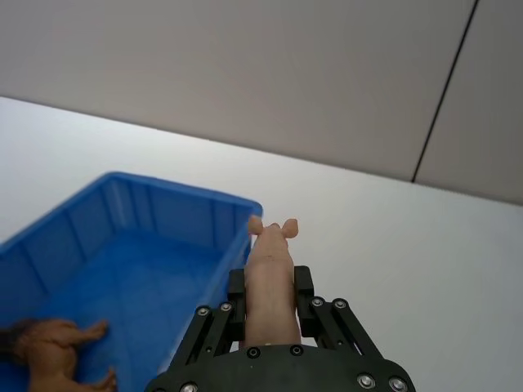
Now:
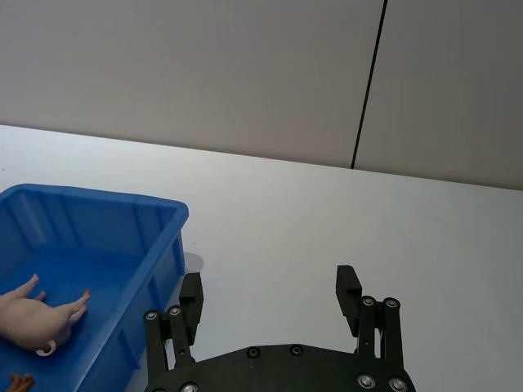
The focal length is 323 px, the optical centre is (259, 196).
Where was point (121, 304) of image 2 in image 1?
[208, 290]
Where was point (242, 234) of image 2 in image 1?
[303, 237]
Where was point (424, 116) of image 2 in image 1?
[498, 135]
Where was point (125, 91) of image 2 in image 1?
[198, 90]
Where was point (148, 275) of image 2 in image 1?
[230, 267]
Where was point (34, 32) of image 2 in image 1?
[124, 33]
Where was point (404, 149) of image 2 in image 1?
[471, 167]
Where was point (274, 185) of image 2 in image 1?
[334, 192]
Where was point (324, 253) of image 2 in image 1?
[385, 264]
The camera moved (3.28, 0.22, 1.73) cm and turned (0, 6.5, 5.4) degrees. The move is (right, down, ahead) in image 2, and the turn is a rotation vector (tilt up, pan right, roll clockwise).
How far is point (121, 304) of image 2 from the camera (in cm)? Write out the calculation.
Match in image 1: (208, 290)
Lens distortion: small
Without the rotation = (208, 290) rotated by (0, -6.5, -5.4) degrees = (179, 298)
Disparity in x = 179 − 121 = 58 px
Pixels from centre = 179 − 259 = -80 px
Depth = (focal length × move right − pixels from centre × move ahead) / disparity = (323 × 3.28 − (-80) × 1.73) / 58 = (1059.44 − (-138.4)) / 58 = 1197.84 / 58 = 20.7 cm
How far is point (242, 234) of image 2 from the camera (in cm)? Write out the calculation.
Match in image 1: (303, 237)
Lens distortion: small
Without the rotation = (303, 237) rotated by (0, -6.5, -5.4) degrees = (270, 234)
Disparity in x = 270 − 242 = 28 px
Pixels from centre = 270 − 259 = 11 px
Depth = (focal length × move right − pixels from centre × move ahead) / disparity = (323 × 3.28 − 11 × 1.73) / 28 = (1059.44 − 19.03) / 28 = 1040.41 / 28 = 37.2 cm
